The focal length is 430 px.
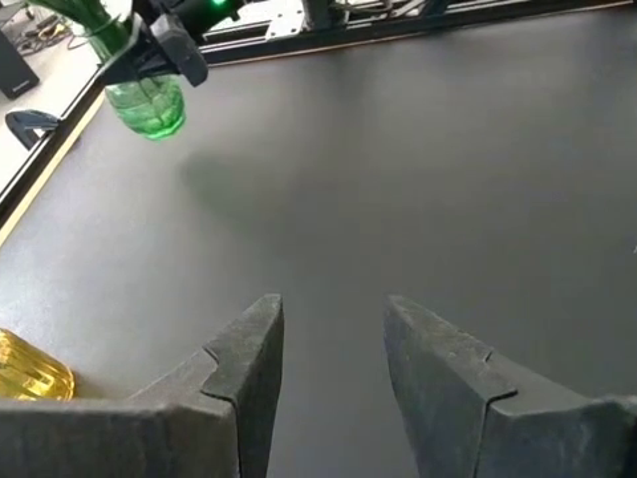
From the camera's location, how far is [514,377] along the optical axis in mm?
66

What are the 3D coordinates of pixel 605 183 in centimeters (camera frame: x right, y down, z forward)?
(22.9, -4.4, 35.2)

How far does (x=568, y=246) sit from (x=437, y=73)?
0.849 ft

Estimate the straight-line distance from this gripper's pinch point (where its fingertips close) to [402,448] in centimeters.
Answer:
19.3

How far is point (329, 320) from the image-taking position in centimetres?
32.7

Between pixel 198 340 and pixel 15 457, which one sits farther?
pixel 198 340

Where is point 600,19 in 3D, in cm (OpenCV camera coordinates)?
(31.1, -24.3, 48.8)

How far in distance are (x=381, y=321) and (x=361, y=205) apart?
11.9cm

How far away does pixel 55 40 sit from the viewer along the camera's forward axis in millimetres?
3416

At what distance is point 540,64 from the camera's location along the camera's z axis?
0.461 metres

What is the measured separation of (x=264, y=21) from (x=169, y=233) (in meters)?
0.387

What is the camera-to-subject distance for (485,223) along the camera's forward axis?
0.352 meters

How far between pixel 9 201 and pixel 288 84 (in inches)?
14.86

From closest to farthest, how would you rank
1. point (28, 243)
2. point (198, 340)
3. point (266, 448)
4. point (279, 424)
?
point (266, 448)
point (279, 424)
point (198, 340)
point (28, 243)

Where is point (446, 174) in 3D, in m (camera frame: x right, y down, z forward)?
(0.115, -0.058, 0.394)

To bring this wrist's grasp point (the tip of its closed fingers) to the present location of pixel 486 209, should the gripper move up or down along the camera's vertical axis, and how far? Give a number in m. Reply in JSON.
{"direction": "up", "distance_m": 0.045}

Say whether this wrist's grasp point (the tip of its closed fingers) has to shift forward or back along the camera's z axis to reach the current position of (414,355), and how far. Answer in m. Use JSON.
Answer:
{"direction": "back", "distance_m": 0.027}

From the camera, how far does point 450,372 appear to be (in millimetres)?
69

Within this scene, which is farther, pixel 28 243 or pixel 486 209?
pixel 28 243

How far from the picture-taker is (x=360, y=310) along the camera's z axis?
32.7cm

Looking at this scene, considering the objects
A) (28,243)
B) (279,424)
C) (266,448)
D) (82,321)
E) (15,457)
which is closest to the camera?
(15,457)

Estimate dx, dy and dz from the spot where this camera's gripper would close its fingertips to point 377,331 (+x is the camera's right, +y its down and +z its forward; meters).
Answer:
(0.037, 0.047, 0.204)

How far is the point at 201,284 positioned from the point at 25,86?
3.424m

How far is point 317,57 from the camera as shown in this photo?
0.569 metres

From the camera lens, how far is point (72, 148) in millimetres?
571

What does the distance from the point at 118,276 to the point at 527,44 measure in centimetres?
50.0
